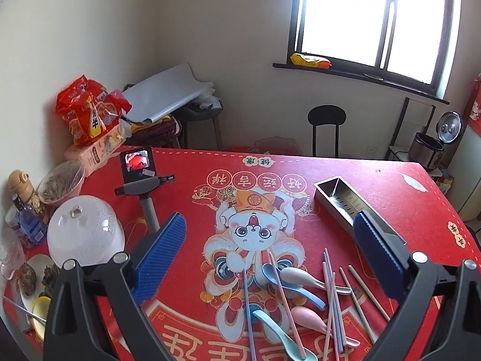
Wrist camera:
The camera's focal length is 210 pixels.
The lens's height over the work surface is 40.5 centimetres.
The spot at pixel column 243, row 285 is 0.0 centimetres above the work surface.
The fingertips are 30.3 centimetres off the work surface.
